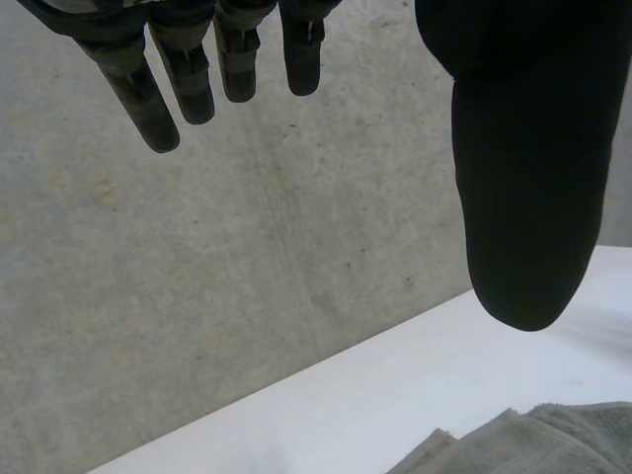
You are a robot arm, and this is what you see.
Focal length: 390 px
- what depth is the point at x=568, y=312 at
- about 61.6 cm
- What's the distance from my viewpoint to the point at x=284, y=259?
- about 69.0 cm
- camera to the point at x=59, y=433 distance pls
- about 58.7 cm
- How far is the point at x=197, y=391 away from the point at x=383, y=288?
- about 38.6 cm
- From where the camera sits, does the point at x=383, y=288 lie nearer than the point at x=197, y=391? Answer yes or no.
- no
